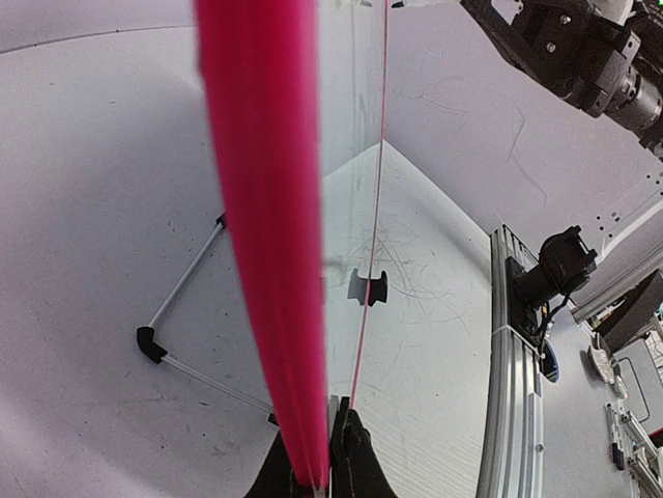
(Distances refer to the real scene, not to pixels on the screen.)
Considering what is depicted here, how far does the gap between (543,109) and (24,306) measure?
763 mm

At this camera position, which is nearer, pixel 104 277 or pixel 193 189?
pixel 104 277

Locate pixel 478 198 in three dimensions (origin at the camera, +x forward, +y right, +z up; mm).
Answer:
(666, 315, 89)

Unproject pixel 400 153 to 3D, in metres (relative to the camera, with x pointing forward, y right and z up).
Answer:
(0.658, 0.151, 0.173)

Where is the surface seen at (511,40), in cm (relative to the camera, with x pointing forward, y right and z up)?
(16.2, 11.0, 11.7)

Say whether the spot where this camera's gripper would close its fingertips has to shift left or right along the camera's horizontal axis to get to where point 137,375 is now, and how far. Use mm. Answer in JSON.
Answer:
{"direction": "left", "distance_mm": 116}

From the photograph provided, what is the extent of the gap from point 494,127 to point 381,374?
523 mm

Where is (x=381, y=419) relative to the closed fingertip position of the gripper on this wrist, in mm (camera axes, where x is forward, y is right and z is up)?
(171, 49, -95)

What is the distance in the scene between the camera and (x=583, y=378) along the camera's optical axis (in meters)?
0.53

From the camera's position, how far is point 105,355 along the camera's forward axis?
18.3 centimetres

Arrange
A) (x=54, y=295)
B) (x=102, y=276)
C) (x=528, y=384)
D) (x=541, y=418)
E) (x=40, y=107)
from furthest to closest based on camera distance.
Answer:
(x=528, y=384) → (x=541, y=418) → (x=40, y=107) → (x=102, y=276) → (x=54, y=295)

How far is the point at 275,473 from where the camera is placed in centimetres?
6.3

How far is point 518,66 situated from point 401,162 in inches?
17.49

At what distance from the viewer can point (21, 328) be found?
0.16 metres

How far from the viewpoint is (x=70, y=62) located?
318mm

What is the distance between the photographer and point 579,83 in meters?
0.16

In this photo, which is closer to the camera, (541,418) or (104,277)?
(104,277)

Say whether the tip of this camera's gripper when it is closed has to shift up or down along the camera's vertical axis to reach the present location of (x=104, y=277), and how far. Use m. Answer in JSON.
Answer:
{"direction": "up", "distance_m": 0.027}

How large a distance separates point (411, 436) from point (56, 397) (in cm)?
27.1

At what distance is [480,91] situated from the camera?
1.872 ft

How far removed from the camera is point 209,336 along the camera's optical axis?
9.22 inches

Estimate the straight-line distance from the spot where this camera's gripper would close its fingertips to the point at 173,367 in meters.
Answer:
0.15

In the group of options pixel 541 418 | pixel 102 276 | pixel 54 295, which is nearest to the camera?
pixel 54 295

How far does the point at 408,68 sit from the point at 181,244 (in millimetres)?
544

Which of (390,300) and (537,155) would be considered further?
(537,155)

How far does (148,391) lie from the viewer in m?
0.19
